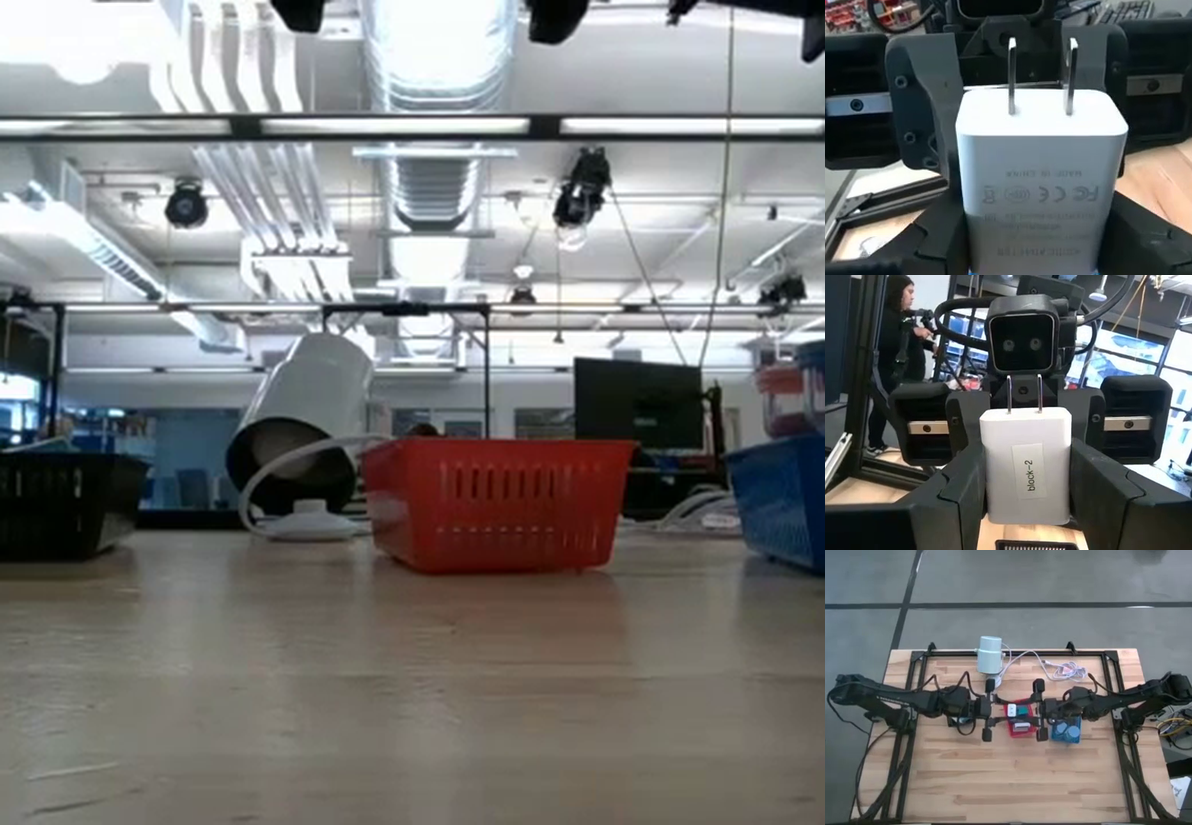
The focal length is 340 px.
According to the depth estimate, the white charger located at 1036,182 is 3.0 inches from the camera.
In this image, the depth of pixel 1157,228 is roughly 2.9 inches.
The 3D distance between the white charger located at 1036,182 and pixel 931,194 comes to 23.2 inches.
